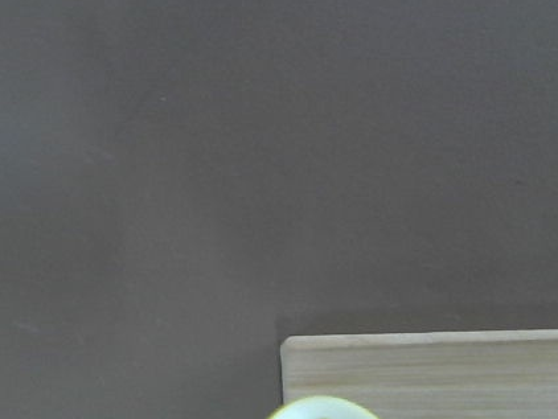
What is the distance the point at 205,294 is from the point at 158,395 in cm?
5.6

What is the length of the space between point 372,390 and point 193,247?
108mm

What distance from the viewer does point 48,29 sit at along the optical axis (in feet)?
1.052

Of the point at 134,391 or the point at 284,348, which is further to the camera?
the point at 134,391

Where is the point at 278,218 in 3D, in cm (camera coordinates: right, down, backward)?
(0.0, 0.4, -29.5)

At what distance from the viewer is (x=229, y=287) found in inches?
11.74

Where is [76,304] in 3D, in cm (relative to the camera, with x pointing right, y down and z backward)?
(-10.4, 4.9, -31.3)

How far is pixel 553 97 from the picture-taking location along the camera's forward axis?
10.80 inches

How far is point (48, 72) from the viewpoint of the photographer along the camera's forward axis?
1.049 ft

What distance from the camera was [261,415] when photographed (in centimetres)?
29.3

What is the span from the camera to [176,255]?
0.996 ft

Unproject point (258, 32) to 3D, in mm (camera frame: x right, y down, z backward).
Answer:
(-10, -87, -300)

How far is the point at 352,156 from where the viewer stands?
0.950 feet

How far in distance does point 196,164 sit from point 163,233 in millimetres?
38

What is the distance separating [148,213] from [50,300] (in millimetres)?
70

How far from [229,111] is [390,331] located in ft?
0.428

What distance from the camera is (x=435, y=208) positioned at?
0.924ft

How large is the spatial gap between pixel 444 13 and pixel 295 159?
0.097 metres

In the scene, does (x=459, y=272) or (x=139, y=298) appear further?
(x=139, y=298)

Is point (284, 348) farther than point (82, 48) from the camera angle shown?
No

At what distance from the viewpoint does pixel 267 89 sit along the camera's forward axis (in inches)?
11.74
